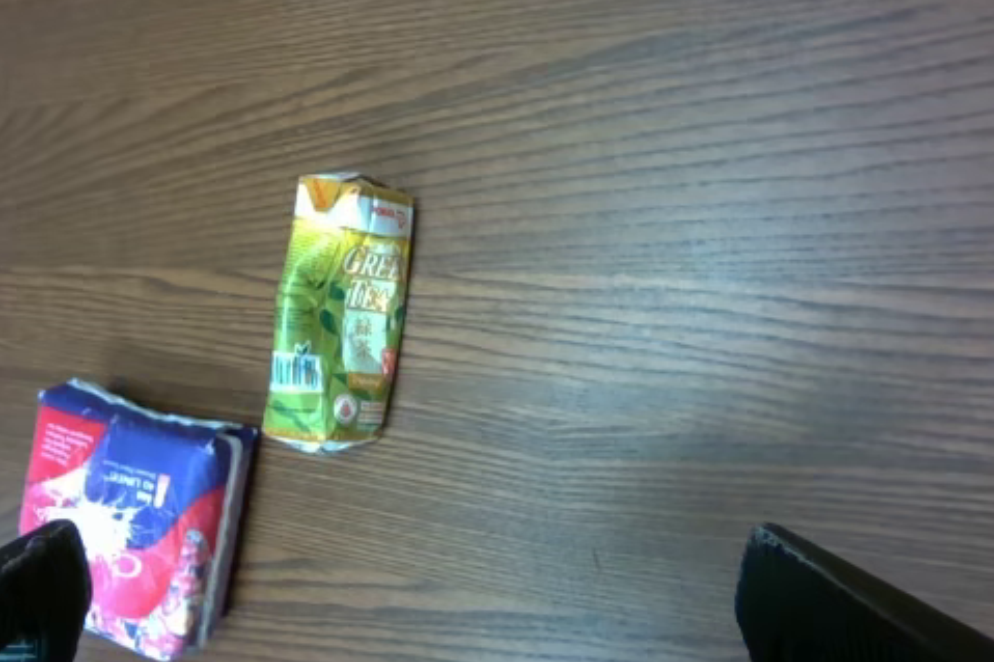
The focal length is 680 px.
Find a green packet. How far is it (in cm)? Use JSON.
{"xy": [347, 254], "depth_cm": 33.1}
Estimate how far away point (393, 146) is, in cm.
38.2
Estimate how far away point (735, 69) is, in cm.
31.6
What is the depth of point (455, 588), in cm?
34.7
